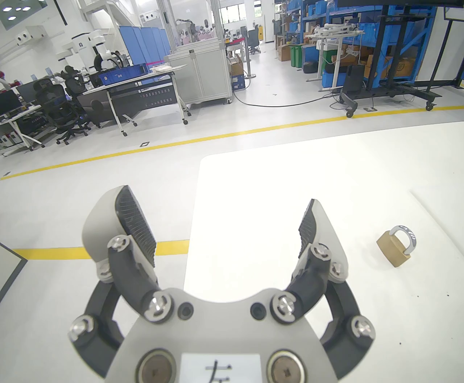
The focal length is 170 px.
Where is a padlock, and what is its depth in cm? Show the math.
Location: (393, 247)
Edges: (388, 230), (409, 257)
Size in pixels = sqrt((409 - 388)^2 + (257 - 230)^2) = 34 px
Actual size ≈ 4.4 cm
Distance = focal length * actual size / size in pixels = 170 * 4.4 / 34 = 22.0 cm
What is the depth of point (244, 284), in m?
0.266
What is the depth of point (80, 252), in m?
1.248
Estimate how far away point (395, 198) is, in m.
0.319
